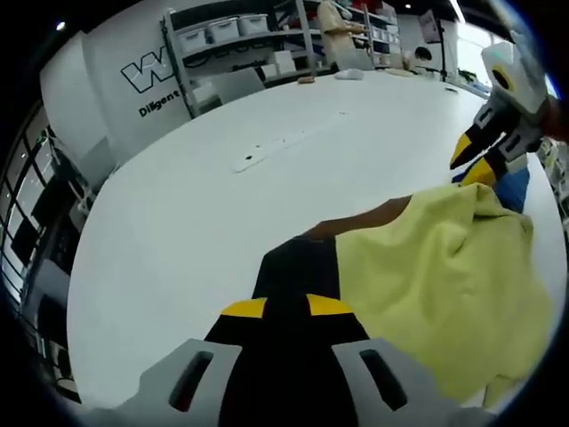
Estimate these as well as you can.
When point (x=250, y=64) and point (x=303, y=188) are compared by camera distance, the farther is point (x=250, y=64).
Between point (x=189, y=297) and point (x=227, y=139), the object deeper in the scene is point (x=227, y=139).
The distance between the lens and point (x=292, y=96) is 0.540 metres.
